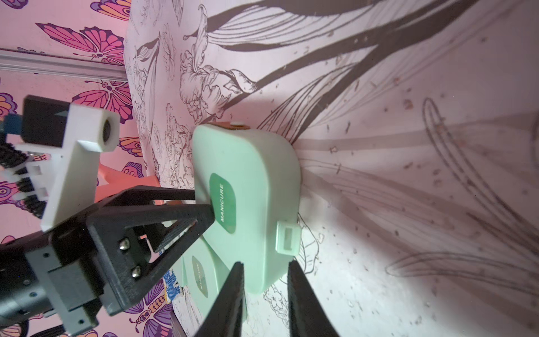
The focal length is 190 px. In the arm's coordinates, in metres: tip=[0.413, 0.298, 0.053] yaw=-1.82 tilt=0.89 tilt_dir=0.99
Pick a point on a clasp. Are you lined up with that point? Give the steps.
Clasp: pixel (287, 236)
Going straight down, the gripper lands at: (303, 249)
Error right in the picture ≈ -0.008 m
Error up in the picture ≈ 0.006 m
Picture right, in the arm's axes = (cos(yaw), sin(yaw)) = (cos(-1.82), sin(-1.82)) = (-0.247, -0.969)
Picture up, in the arm's axes = (-sin(yaw), cos(yaw)) = (0.969, -0.247)
Move = error right * picture right + error up * picture up = -0.008 * (-0.247, -0.969) + 0.006 * (0.969, -0.247) = (0.008, 0.006) m
New position = tip + move = (0.413, 0.298) + (0.008, 0.006) = (0.421, 0.304) m
Length of the move = sqrt(0.008^2 + 0.006^2) = 0.010 m
Lined up (within 0.02 m)? 0.010 < 0.02, so yes
